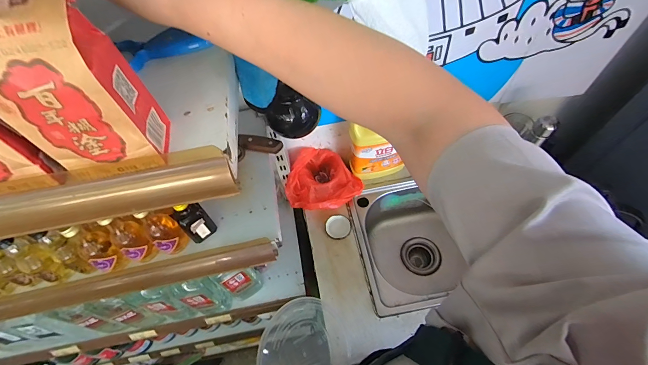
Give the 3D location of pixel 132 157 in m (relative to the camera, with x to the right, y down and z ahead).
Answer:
(-0.141, -0.018, 0.223)

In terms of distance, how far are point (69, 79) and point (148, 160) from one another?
0.243ft

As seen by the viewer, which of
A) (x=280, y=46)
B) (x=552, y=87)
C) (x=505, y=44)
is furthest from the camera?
(x=552, y=87)

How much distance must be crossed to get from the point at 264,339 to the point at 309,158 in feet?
1.396

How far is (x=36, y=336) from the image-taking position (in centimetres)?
62.0

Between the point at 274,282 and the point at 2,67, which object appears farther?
the point at 274,282

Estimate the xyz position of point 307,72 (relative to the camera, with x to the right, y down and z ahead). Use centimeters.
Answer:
(-1.3, -8.8, 24.2)

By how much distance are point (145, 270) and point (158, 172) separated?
0.244 metres

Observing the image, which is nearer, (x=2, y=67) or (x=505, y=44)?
(x=2, y=67)

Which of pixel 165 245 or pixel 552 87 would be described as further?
pixel 552 87

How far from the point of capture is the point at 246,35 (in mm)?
241

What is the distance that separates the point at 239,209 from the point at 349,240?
1.146 ft

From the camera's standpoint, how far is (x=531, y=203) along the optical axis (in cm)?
18.2

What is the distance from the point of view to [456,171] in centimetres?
21.7

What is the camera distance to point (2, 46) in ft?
0.508

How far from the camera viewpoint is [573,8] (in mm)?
551

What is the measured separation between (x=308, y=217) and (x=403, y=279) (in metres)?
0.321

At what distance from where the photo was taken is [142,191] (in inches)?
9.77

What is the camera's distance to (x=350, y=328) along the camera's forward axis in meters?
0.638

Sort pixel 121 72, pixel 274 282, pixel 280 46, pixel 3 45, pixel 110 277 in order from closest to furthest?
pixel 3 45
pixel 121 72
pixel 280 46
pixel 110 277
pixel 274 282

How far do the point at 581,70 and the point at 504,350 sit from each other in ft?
2.743

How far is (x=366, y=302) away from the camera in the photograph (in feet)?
2.187

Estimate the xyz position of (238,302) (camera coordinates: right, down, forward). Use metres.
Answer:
(-0.209, 0.292, 0.737)
